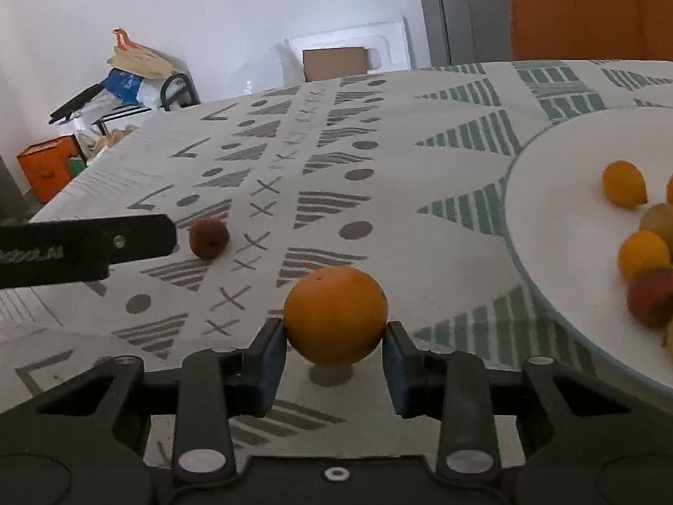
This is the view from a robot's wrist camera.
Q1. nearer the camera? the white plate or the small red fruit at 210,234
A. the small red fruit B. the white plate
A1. B

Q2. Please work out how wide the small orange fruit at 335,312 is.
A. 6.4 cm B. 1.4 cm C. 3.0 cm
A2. C

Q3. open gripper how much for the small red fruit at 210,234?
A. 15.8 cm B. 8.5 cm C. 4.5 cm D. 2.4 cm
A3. D

